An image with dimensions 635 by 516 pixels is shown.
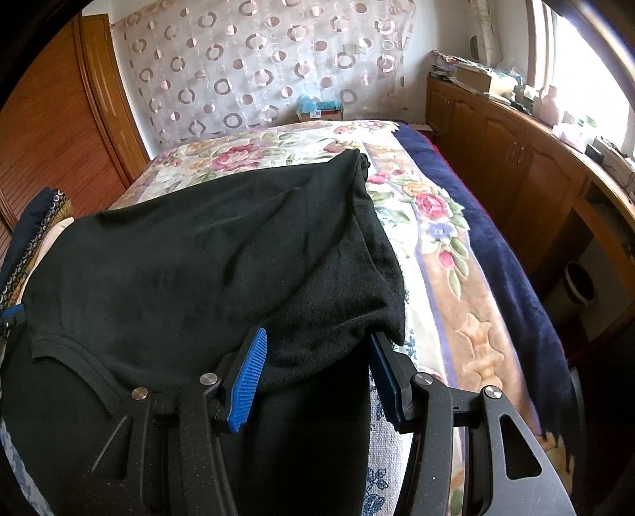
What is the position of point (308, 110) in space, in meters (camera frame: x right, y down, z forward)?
(-0.058, -1.073, 1.446)

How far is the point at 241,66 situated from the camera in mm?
1243

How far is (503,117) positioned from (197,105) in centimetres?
200.9

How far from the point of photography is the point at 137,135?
1.459 m

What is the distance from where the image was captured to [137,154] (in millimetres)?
1510

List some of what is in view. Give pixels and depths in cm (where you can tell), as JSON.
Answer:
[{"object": "patterned curtain", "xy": [258, 68], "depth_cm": 127.7}, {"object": "navy blanket", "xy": [496, 246]}, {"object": "neckline", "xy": [91, 365]}, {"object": "wooden cabinet", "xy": [516, 175], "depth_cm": 84.2}]

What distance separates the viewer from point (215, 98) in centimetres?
140.6

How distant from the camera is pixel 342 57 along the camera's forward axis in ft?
4.105

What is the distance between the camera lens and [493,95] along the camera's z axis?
0.845m

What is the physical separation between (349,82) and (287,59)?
474mm

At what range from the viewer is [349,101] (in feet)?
4.974

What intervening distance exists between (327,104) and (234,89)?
0.696 m

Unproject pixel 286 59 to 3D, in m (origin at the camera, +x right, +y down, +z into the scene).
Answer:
(-0.216, -1.447, 1.253)

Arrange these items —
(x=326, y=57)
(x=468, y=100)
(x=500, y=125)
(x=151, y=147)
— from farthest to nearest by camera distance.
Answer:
(x=151, y=147), (x=326, y=57), (x=468, y=100), (x=500, y=125)

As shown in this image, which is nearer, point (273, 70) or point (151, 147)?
point (273, 70)

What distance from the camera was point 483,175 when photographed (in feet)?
3.615

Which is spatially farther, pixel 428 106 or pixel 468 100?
pixel 428 106

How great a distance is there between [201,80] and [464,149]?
1875 millimetres
